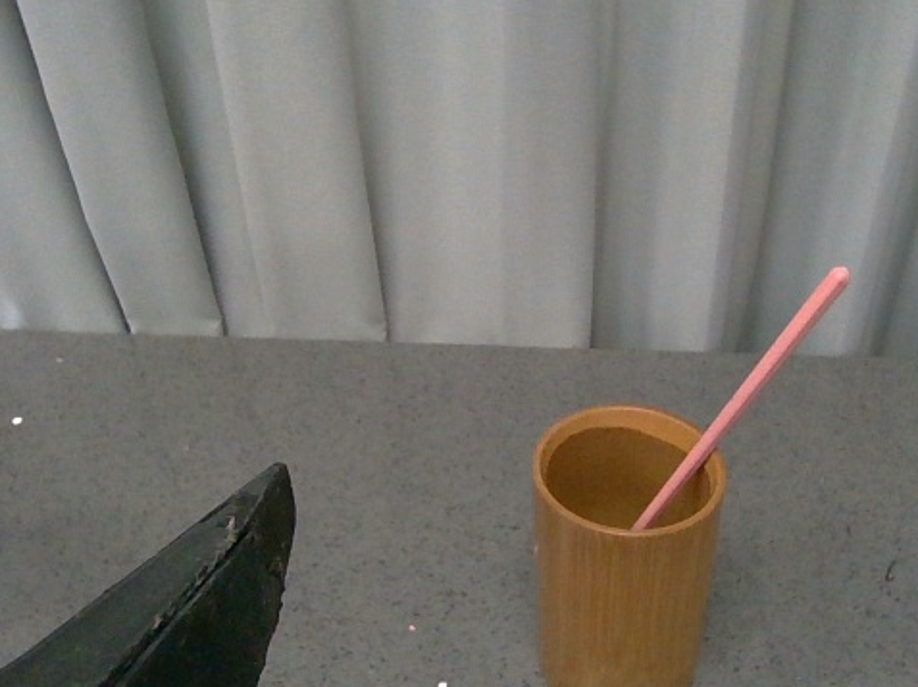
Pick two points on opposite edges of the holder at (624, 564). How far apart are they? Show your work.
True span ≈ 7.5 cm
Opposite edges: (537, 564), (713, 564)
Span in the image = 713 - 537 = 176 px
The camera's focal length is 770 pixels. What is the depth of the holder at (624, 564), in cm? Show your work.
Depth = focal length · true span / span in the image = 770 · 7.5 / 176 = 32.8 cm
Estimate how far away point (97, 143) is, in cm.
55.0
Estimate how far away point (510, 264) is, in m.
0.601
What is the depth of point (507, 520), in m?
0.475
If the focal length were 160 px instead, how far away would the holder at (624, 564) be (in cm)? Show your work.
Depth = focal length · true span / span in the image = 160 · 7.5 / 176 = 6.8 cm
